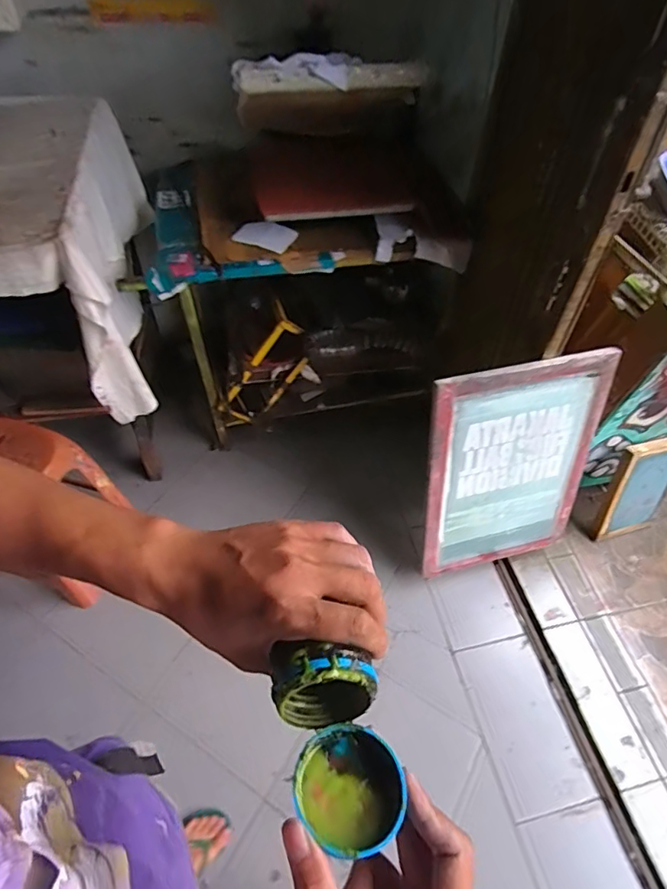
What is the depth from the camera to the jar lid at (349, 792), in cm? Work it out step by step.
Edges: (349, 722), (349, 861)
Real size parallel to the image plane: about 7.7 cm
Apparent size = 861 - 722 = 139 px
Focal length: about 500 px
Distance from the camera = focal length * real size / apparent size = 500 * 7.7 / 139 = 27.7 cm
